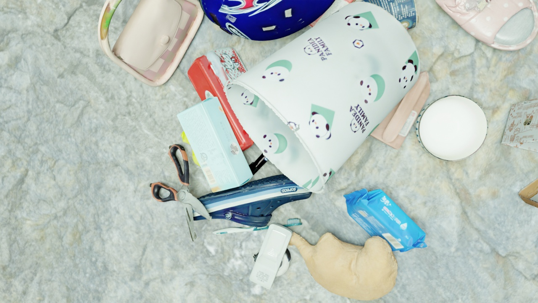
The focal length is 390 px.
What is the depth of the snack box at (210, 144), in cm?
73.9
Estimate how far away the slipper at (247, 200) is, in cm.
75.4
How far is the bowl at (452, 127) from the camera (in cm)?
70.4
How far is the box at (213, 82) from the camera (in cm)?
77.4
